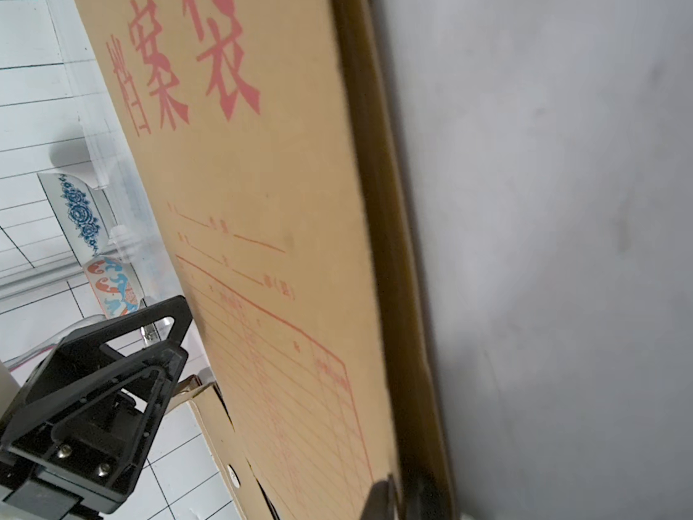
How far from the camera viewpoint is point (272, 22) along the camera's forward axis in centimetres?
8.0

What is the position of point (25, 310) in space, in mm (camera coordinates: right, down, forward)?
(-594, 90, 868)

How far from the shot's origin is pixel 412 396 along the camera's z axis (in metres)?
0.089

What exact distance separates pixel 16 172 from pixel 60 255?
29.7 centimetres

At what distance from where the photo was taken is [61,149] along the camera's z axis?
574 mm

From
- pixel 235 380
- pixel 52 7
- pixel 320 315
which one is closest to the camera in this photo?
pixel 320 315

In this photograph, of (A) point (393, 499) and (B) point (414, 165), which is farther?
(A) point (393, 499)

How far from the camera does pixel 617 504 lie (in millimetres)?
54

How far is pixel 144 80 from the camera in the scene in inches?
7.29

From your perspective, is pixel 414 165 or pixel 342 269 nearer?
pixel 414 165

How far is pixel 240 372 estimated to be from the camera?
22.7 centimetres

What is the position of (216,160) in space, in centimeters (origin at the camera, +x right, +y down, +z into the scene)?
(-4.0, -3.0, 13.9)

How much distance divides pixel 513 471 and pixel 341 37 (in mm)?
76

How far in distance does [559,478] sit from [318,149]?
2.71 inches

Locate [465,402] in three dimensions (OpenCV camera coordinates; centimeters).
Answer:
(2.3, 2.6, 7.7)

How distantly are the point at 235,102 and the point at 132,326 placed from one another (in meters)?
0.225

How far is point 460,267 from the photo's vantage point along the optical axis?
65mm

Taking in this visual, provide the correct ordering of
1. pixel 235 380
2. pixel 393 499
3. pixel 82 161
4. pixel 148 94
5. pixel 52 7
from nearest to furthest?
1. pixel 393 499
2. pixel 148 94
3. pixel 235 380
4. pixel 52 7
5. pixel 82 161

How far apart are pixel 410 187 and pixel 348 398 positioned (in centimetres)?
6.5

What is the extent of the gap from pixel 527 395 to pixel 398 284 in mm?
30

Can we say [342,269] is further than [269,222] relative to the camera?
No

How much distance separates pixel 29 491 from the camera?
0.764ft

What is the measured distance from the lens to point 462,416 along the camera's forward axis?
79 millimetres
